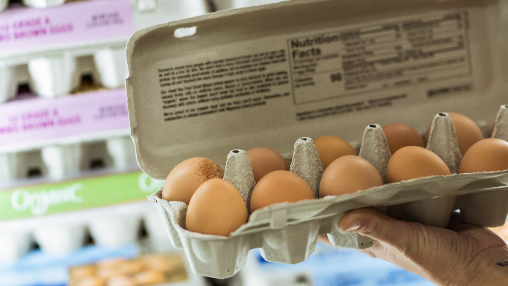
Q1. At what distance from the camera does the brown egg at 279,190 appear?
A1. 34.9cm

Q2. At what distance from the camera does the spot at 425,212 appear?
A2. 38.1cm

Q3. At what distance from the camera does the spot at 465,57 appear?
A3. 48.3cm

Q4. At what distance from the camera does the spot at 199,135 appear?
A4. 44.3cm

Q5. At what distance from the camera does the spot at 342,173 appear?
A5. 36.2cm

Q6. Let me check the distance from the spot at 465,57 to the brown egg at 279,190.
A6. 24.8cm

